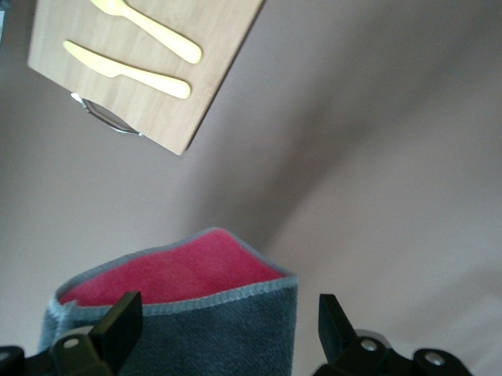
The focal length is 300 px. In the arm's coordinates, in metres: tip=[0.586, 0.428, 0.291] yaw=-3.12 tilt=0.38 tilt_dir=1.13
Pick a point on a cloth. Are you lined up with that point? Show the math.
Cloth: at (220, 303)
Going straight down, the gripper lands at: (278, 142)
Gap right in the image ≈ -0.008 m
Gap up in the image ≈ -0.007 m
Image right, in the arm's axes = (cos(yaw), sin(yaw)) = (cos(-3.12), sin(-3.12)) = (-1.000, -0.022)
Image up, in the arm's axes = (-sin(yaw), cos(yaw)) = (0.022, -1.000)
Move = gap right × image right + gap up × image up = -0.008 × (-1.000, -0.022) + (-0.007) × (0.022, -1.000) = (0.008, 0.007) m
Target = tip + move = (0.586, 0.428) + (0.008, 0.007) = (0.594, 0.435) m
Length of the move = √(0.008² + 0.007²) = 0.011 m
Lined up (within 0.02 m)? 0.011 < 0.02, so yes
